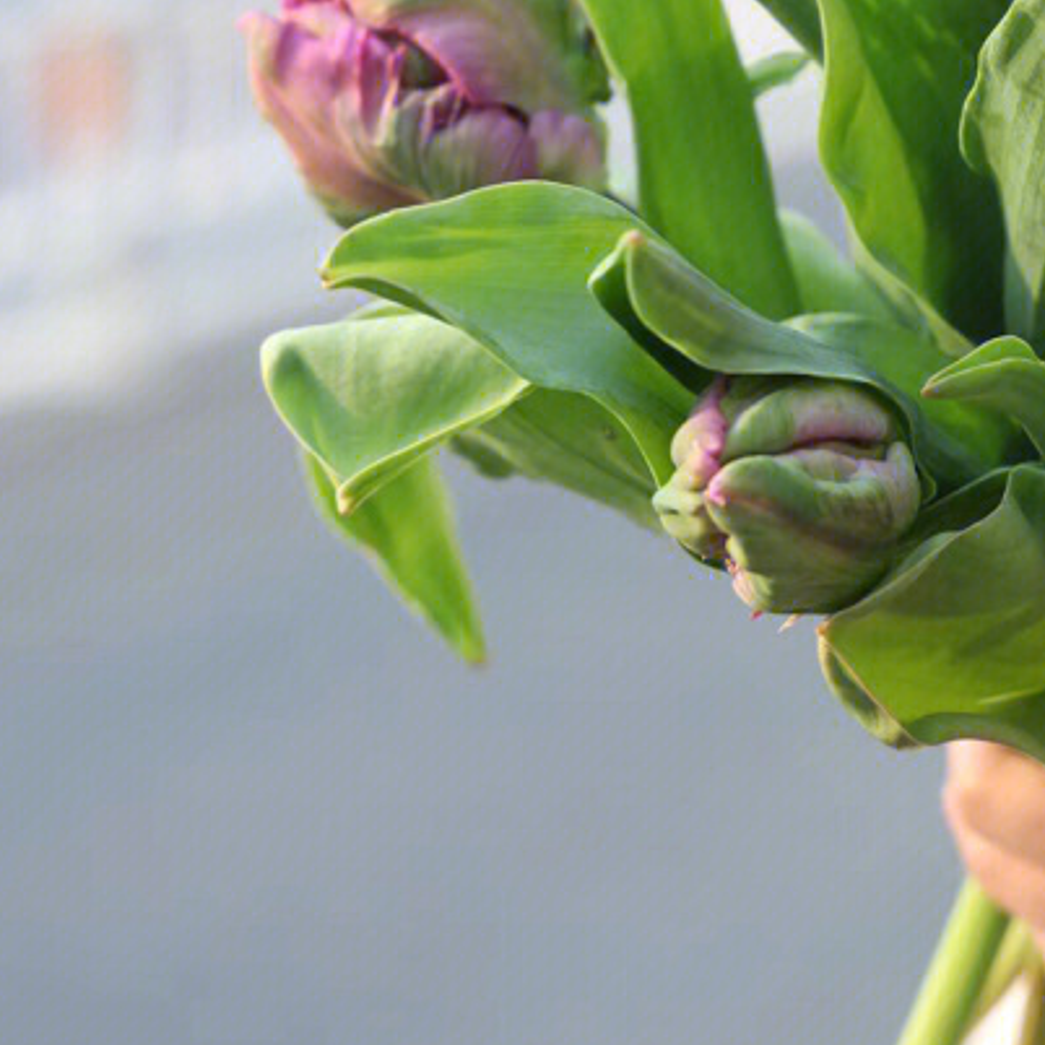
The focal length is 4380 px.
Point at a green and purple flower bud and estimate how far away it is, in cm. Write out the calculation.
Location: (422, 68)
Endpoints: (243, 24), (596, 102)
Span in the image = sqrt((596 - 243)^2 + (102 - 24)^2) = 362 px
Physical span ≈ 6.4 cm
Depth = focal length * physical span / span in the image = 4380 * 6.4 / 362 = 77.4 cm
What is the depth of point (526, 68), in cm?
78.7
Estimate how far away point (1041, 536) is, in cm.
74.7
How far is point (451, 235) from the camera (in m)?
0.736
